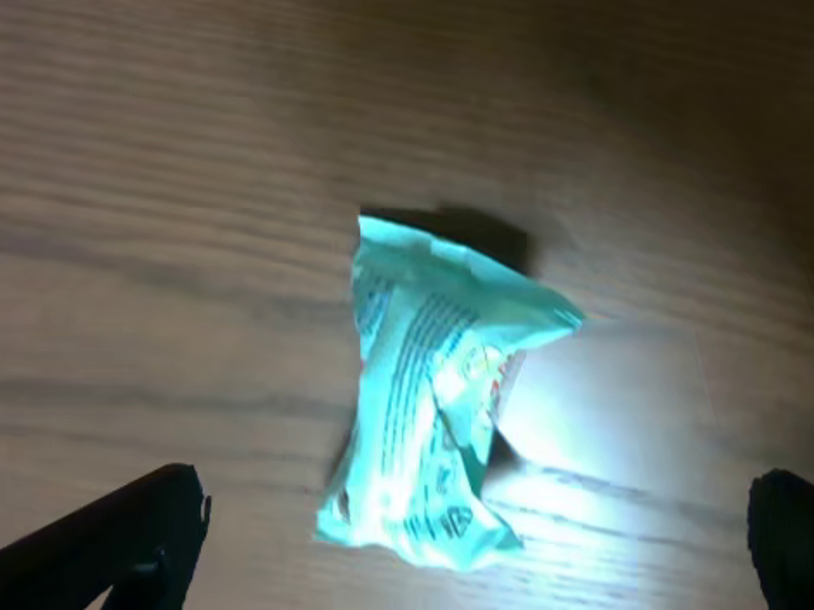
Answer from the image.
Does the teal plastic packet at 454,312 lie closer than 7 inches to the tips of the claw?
Yes.
